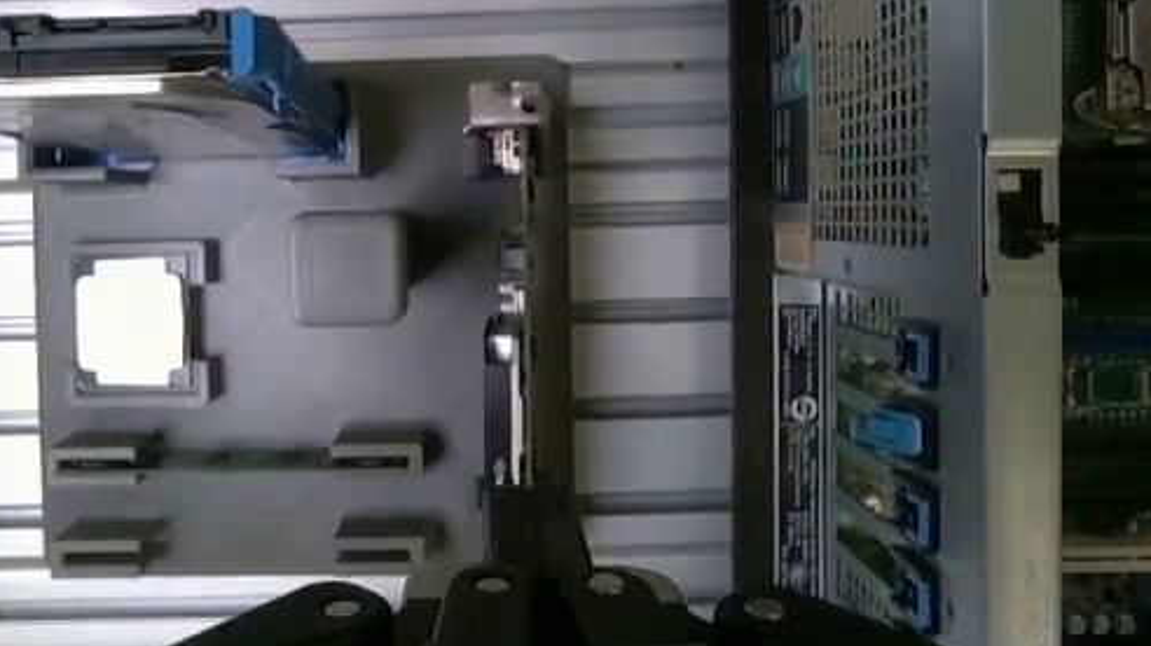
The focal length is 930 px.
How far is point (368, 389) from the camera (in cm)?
37.2
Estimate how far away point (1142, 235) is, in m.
0.346
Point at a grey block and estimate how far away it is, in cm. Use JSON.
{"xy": [352, 282], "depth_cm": 23.3}
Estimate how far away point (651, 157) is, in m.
0.374
